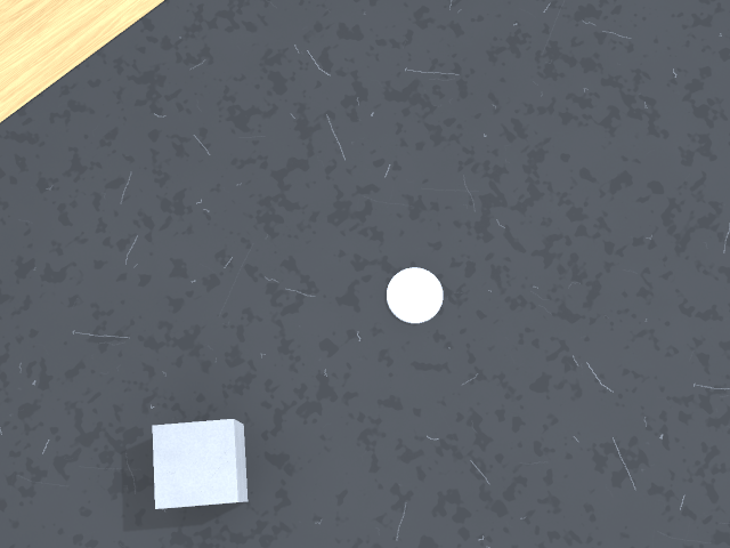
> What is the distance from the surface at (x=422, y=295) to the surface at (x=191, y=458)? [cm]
12.1
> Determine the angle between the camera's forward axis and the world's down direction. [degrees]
13
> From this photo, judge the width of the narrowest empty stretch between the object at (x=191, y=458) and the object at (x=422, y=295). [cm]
8.0
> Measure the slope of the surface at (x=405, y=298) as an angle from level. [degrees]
0
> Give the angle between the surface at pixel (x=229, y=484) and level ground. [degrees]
0
